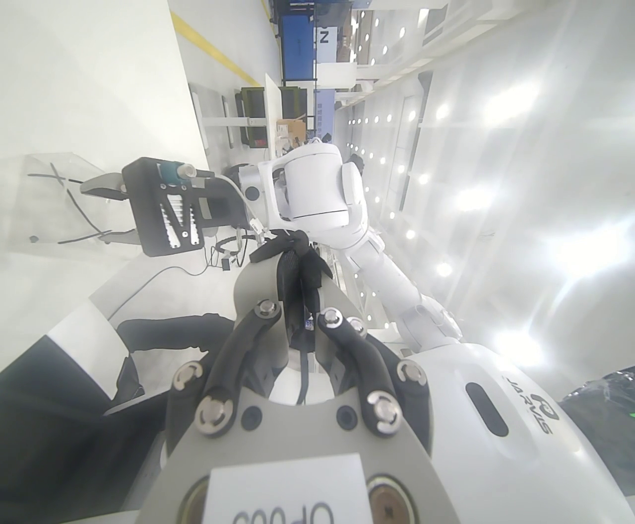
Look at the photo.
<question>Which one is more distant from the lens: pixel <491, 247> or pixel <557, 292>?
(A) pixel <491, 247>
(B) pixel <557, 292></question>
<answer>(A) pixel <491, 247></answer>
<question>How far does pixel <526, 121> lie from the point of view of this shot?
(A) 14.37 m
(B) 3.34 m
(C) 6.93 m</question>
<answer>(B) 3.34 m</answer>
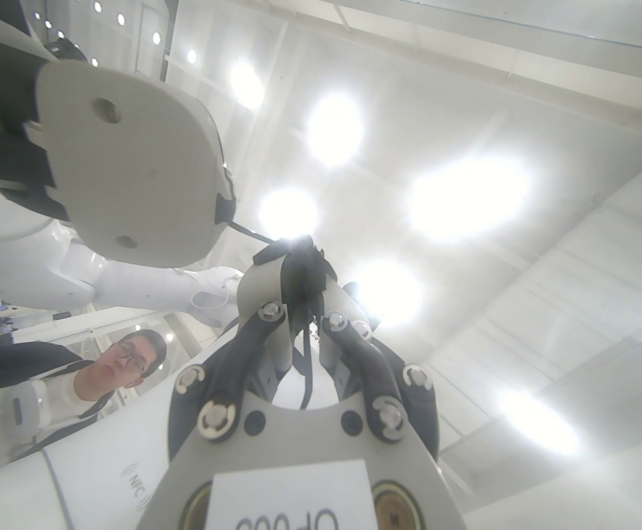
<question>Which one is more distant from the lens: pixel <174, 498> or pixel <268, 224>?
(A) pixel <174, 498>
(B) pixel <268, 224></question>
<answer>(B) pixel <268, 224></answer>
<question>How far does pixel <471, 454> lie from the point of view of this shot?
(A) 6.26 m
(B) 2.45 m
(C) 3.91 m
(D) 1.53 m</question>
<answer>(C) 3.91 m</answer>
